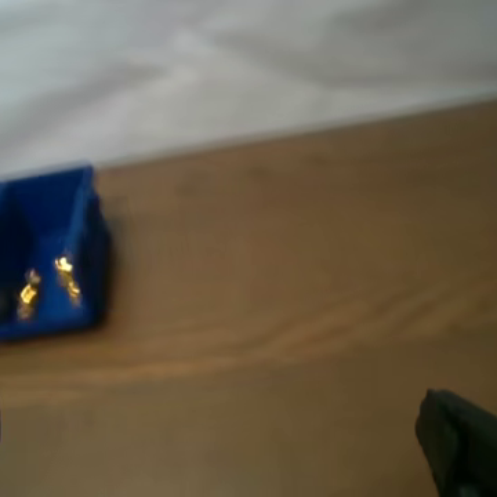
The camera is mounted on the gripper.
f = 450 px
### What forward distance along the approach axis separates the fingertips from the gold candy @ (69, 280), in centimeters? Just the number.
24.3

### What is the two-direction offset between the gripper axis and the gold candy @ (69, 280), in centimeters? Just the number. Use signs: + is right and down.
[-12.3, 12.4]

